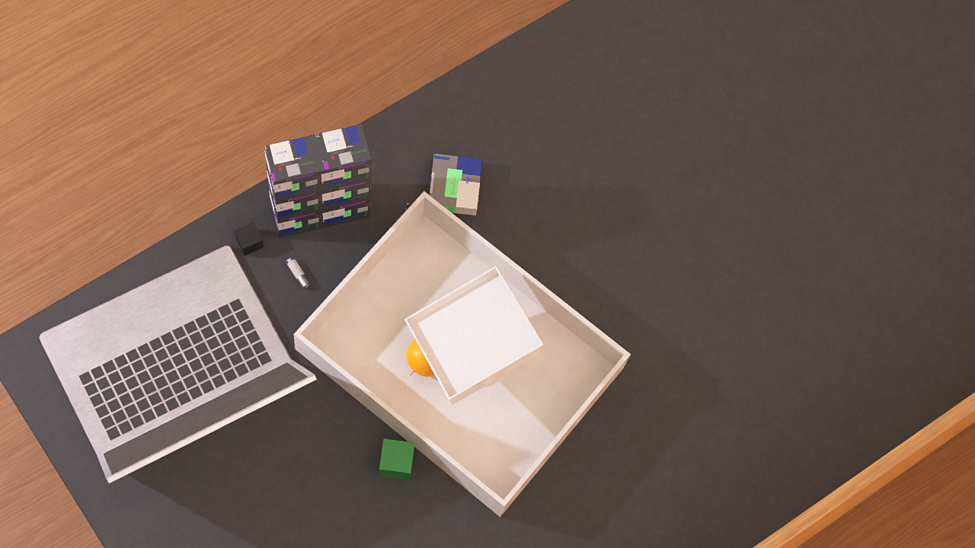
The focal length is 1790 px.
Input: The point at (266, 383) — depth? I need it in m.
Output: 2.6 m, roughly.
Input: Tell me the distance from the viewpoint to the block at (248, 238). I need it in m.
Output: I'd estimate 2.7 m.
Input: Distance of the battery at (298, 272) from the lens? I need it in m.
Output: 2.7 m or so.
